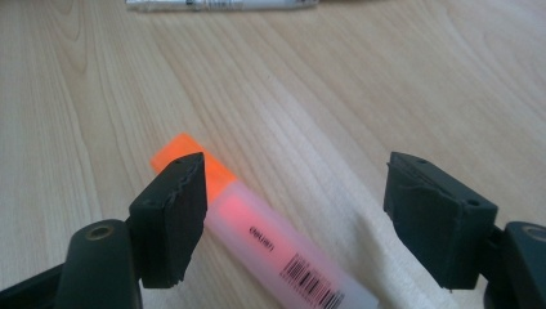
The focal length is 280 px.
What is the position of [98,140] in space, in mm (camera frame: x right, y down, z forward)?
(-102, -8, 163)

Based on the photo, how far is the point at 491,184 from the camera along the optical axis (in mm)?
129

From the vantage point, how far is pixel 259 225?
11.5 cm

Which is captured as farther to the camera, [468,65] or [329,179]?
[468,65]

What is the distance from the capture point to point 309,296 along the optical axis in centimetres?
10.1

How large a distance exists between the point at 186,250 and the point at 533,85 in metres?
0.19

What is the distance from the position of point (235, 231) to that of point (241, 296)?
29mm

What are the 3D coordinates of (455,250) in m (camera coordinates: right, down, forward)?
(0.044, 0.023, 0.067)

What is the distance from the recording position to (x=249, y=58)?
18.2 cm

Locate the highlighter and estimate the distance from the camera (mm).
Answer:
[271,237], 113 mm

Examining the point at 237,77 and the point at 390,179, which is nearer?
the point at 390,179

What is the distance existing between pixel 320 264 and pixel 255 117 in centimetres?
8.7

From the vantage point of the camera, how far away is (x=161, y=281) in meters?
0.07

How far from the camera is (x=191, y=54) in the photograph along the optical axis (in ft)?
0.62

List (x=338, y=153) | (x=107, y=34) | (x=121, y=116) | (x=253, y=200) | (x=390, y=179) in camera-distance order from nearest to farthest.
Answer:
1. (x=390, y=179)
2. (x=253, y=200)
3. (x=338, y=153)
4. (x=121, y=116)
5. (x=107, y=34)

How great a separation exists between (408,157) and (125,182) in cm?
13.6

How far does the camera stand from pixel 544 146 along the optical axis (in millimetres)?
135

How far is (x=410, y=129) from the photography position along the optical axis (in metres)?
0.15
